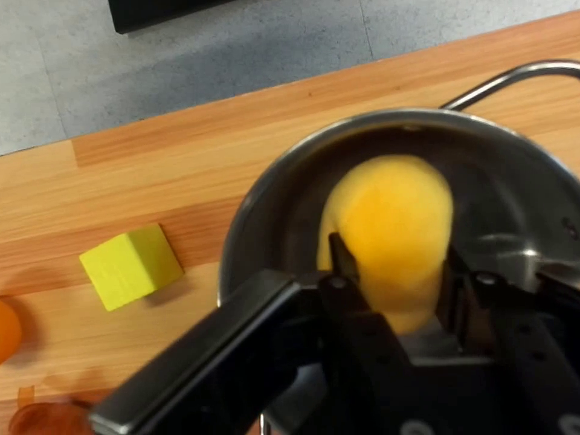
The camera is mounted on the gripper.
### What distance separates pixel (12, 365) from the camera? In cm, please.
26.3 cm

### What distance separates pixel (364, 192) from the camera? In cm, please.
15.6 cm

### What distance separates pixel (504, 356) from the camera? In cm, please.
8.6 cm

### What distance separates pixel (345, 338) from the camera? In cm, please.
9.7 cm

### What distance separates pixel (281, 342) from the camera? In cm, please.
10.5 cm

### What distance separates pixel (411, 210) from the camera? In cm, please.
14.9 cm

